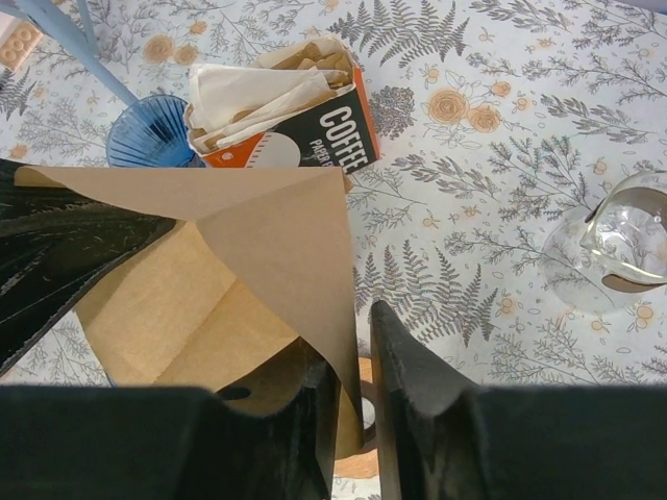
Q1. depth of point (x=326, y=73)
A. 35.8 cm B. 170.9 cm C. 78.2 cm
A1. A. 35.8 cm

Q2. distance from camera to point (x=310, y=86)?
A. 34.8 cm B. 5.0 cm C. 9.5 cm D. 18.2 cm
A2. A. 34.8 cm

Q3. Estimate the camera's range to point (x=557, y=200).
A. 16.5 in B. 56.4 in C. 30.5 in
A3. A. 16.5 in

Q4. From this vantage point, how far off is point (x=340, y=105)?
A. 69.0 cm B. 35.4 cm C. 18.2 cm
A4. B. 35.4 cm

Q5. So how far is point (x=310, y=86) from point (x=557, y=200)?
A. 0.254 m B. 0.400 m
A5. A. 0.254 m

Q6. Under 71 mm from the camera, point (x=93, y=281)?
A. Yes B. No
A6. B. No

